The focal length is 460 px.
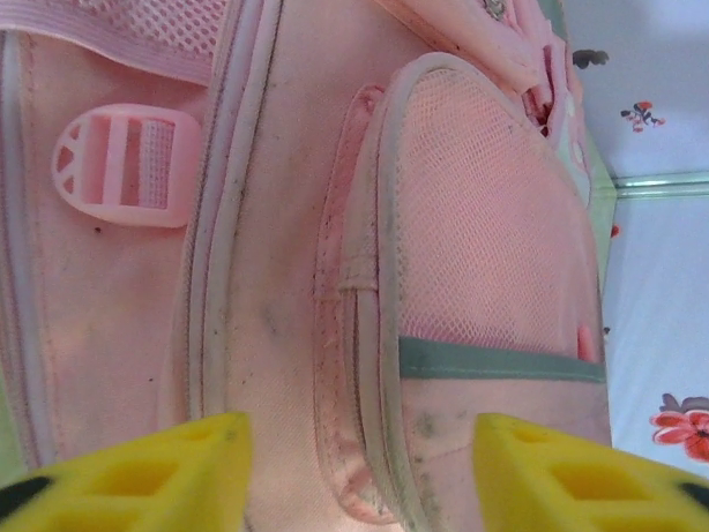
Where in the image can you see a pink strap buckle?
(125, 166)

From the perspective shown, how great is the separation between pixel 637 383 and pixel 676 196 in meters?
0.300

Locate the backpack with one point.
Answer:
(288, 219)

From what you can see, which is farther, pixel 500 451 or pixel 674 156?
pixel 674 156

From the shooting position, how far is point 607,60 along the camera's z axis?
1.658ft

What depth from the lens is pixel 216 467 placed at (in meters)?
0.074

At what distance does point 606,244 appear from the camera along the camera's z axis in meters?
0.689

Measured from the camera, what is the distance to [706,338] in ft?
2.084

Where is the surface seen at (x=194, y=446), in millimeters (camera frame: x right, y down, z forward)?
(-26, 30, 75)

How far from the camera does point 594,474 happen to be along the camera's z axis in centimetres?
7.0

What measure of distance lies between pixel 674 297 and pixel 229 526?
2.546 ft

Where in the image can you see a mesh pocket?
(484, 219)

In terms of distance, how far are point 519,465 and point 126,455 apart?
61mm

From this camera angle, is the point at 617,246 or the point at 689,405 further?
the point at 617,246

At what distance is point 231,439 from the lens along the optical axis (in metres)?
0.081

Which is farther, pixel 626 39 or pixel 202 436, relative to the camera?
pixel 626 39

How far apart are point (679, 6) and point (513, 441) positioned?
527 millimetres

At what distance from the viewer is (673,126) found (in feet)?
1.932

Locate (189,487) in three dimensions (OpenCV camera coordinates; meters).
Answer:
(-0.023, 0.031, 0.063)

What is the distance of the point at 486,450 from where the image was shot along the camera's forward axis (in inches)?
3.30
